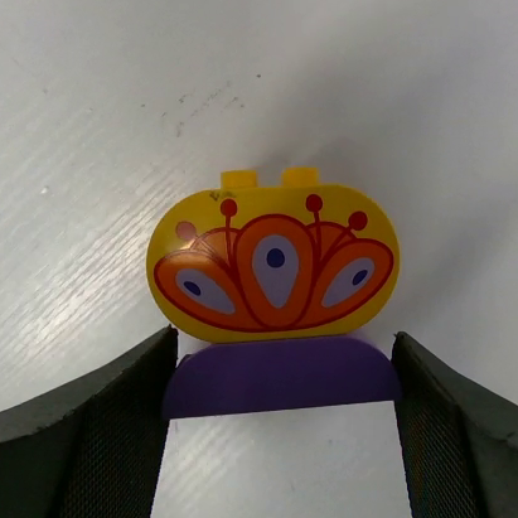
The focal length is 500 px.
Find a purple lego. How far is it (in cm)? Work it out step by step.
Position in the image: (281, 377)
Edges: (168, 384), (391, 365)
Apparent size = sqrt((391 - 168)^2 + (384 - 365)^2) = 224 px
Actual size ≈ 5.7 cm
Depth = focal length * actual size / apparent size = 500 * 5.7 / 224 = 12.7 cm
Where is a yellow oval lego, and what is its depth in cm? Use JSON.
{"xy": [272, 264], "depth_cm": 12.1}
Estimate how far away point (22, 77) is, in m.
0.167
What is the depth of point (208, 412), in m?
0.123
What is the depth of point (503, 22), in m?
0.179
